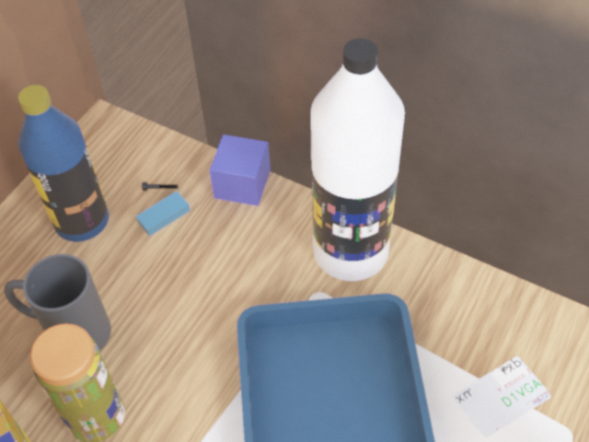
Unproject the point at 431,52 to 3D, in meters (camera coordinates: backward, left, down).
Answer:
(-1.115, -0.177, -0.218)

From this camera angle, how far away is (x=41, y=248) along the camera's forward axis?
39.88 inches

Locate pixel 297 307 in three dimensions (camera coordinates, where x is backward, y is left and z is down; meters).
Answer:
(-0.911, -0.003, 0.092)

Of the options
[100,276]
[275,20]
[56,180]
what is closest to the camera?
[56,180]

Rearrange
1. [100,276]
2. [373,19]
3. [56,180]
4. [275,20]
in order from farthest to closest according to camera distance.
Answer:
1. [275,20]
2. [373,19]
3. [100,276]
4. [56,180]

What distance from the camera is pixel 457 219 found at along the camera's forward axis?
134.7 centimetres

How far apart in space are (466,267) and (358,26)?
1.212 feet

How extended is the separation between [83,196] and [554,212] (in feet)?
2.167

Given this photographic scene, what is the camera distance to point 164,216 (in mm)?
1019

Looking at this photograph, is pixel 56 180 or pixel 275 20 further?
pixel 275 20

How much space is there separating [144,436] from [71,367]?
15.5 cm

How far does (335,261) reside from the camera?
3.123 ft

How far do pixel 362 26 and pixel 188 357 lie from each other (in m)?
0.505

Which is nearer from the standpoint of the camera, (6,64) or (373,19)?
(6,64)

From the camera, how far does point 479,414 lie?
87.7 cm

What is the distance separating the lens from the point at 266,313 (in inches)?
35.98

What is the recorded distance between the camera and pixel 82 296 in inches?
33.35

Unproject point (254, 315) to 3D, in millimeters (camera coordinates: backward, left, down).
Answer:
(-913, 43, 101)

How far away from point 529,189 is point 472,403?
42.8 centimetres

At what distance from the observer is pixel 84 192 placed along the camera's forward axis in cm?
95.7

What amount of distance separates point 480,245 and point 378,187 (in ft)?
1.862

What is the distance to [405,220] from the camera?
142.0 centimetres
